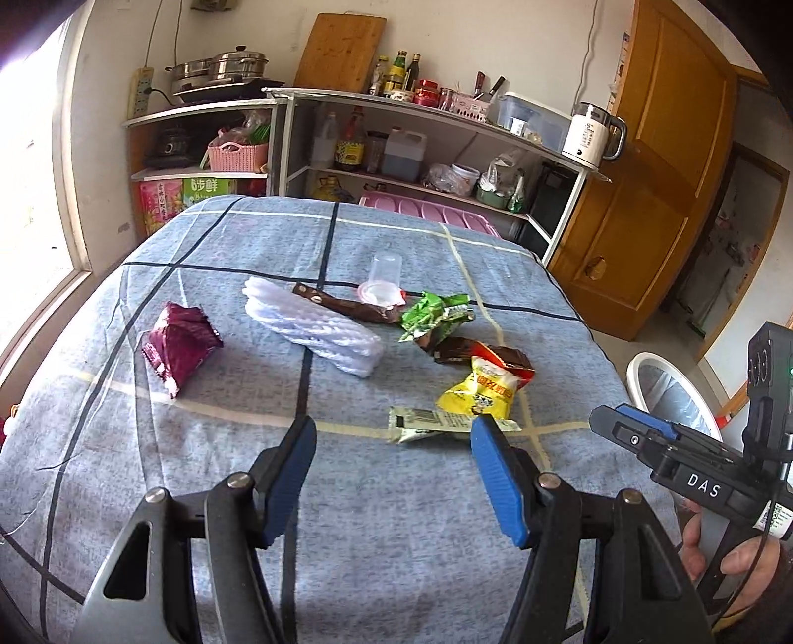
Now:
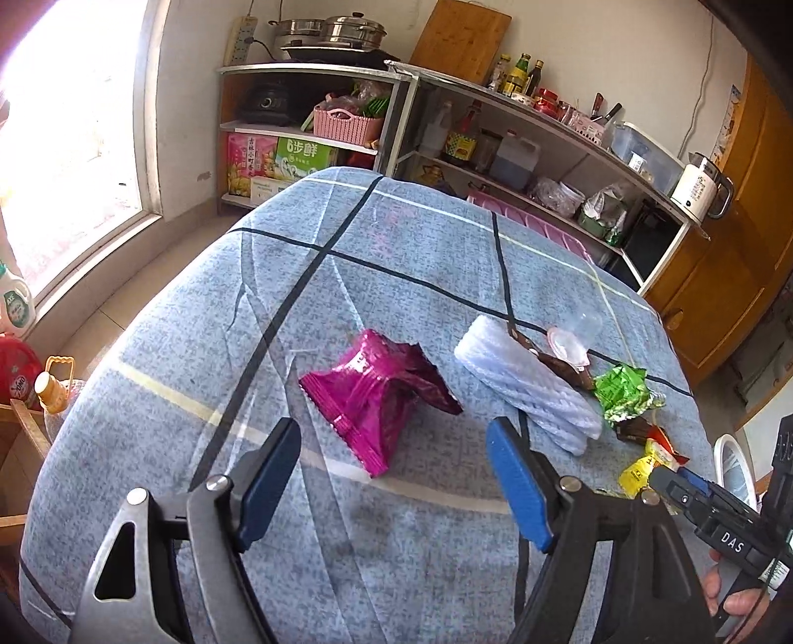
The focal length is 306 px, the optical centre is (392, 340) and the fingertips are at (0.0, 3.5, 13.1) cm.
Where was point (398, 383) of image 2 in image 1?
[178, 329]
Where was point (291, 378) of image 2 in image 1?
[138, 348]
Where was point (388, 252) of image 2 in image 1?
[223, 256]
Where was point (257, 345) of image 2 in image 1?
[121, 333]
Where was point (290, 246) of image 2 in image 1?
[153, 268]
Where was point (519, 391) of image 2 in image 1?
[291, 328]
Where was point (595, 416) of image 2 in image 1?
[365, 335]
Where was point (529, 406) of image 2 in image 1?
[305, 340]
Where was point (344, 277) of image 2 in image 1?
[183, 280]
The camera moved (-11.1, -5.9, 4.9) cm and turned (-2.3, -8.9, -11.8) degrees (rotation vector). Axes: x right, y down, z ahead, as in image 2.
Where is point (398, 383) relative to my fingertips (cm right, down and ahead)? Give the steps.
Match in image 1: (178, 329)
Lens distortion: too large to triangulate
Depth ≈ 13.4 cm
Right of the camera = (x - centre x) × depth / focal length = (398 - 392) × 13.4 / 306 = 0.3 cm
Down from the camera = (y - centre y) × depth / focal length = (383 - 340) × 13.4 / 306 = 1.9 cm
Offset = (right, down, depth) - fingertips = (0.3, 1.9, 13.4) - (0.0, 3.5, 13.1) = (0.3, -1.6, 0.3) cm
Between the fingers? maybe
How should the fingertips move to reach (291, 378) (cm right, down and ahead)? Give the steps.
Match in image 1: (138, 348)
Lens distortion: too large to triangulate
Depth ≈ 15.6 cm
Right of the camera ≈ -5.4 cm
Down from the camera ≈ 2.0 cm
Offset = (right, down, depth) - fingertips = (-5.4, 2.0, 15.6) - (0.0, 3.5, 13.1) = (-5.4, -1.5, 2.5) cm
Between the fingers? no
